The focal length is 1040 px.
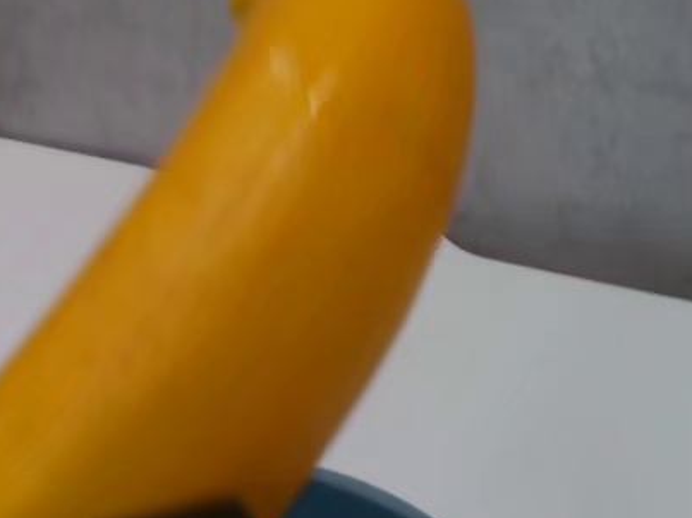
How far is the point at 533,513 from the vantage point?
41.9 cm

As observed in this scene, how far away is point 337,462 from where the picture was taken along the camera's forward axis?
0.456m

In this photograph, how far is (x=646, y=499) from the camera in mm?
421

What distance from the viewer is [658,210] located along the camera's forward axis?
0.563 m

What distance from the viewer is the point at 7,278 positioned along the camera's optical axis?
631 millimetres

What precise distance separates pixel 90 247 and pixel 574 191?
0.300 m

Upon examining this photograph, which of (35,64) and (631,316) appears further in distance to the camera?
(35,64)

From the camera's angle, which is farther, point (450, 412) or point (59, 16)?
point (59, 16)

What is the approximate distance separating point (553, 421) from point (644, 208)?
0.157 m

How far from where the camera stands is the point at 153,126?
2.408 ft

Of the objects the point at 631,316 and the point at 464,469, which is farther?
the point at 631,316

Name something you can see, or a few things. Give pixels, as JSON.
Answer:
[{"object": "banana", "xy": [239, 311]}]

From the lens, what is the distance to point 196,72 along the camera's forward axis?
0.686m

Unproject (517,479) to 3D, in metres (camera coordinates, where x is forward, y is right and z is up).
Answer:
(0.437, 0.072, -0.093)

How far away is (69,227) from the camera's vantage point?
684 millimetres

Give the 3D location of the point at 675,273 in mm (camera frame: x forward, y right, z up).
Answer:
(579, 182, -8)

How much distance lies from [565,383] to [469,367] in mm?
47

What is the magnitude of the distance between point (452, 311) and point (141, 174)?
293 millimetres
